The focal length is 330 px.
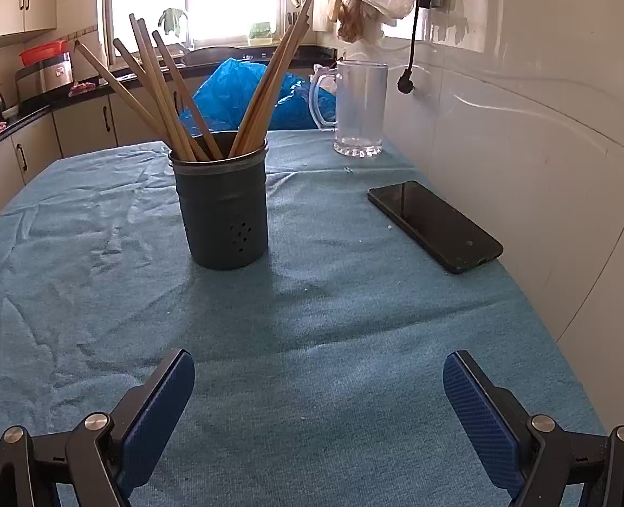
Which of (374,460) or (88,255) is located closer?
(374,460)

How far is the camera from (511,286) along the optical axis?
269 millimetres

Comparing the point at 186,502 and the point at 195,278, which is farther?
the point at 195,278

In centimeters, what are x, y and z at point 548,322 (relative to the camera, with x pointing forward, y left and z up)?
(35.1, -31.2, -9.0)

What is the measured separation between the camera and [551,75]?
0.288 metres

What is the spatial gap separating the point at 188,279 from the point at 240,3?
2044 mm

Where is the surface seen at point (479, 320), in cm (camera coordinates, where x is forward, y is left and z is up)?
(23.7, -13.3, -5.3)

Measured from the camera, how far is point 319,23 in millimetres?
1401

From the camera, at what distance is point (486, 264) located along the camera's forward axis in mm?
295

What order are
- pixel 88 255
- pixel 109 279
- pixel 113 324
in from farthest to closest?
pixel 88 255 → pixel 109 279 → pixel 113 324

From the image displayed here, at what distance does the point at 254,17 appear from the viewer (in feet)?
5.371

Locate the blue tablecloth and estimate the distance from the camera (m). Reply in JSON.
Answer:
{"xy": [325, 318], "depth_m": 0.242}

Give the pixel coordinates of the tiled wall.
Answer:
(596, 102)

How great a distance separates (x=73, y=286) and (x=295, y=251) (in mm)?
219

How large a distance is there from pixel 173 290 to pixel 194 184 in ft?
0.297

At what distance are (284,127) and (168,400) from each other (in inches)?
25.74

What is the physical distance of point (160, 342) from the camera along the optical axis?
0.216m

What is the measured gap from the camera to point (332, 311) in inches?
9.74

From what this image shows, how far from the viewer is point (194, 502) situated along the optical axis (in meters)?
0.129

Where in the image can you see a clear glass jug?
(360, 107)

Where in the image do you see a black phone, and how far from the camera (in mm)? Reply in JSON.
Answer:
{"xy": [436, 226], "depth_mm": 331}
